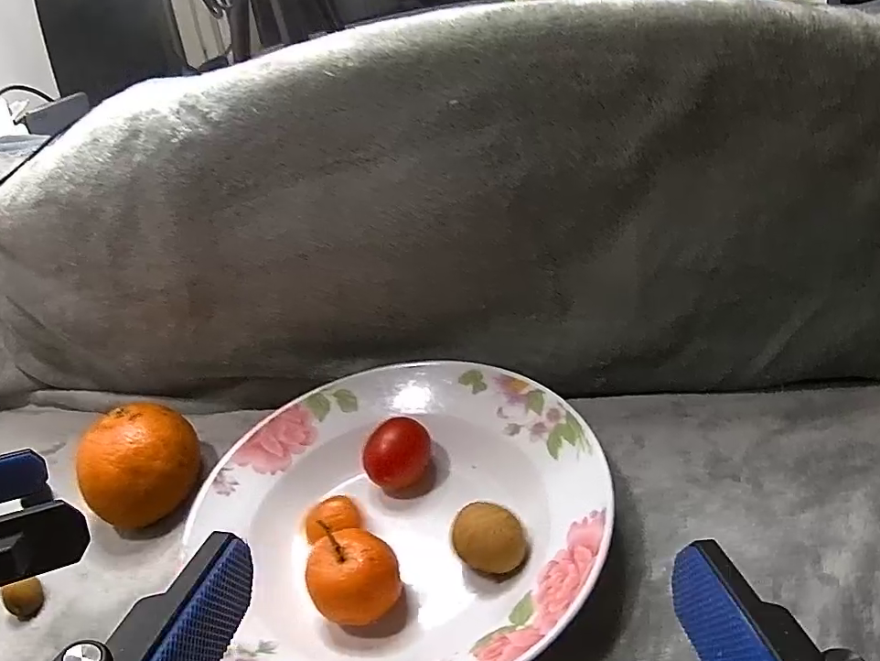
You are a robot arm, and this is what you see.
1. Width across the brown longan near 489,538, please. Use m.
The brown longan near 489,538: about 0.032 m.
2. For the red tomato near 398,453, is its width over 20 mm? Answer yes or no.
yes
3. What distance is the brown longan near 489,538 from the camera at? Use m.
Somewhere near 0.203 m.
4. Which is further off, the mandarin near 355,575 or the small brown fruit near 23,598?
That would be the small brown fruit.
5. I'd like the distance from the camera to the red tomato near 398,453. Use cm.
It's roughly 24.5 cm from the lens.
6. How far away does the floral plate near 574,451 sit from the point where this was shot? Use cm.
Roughly 22.4 cm.
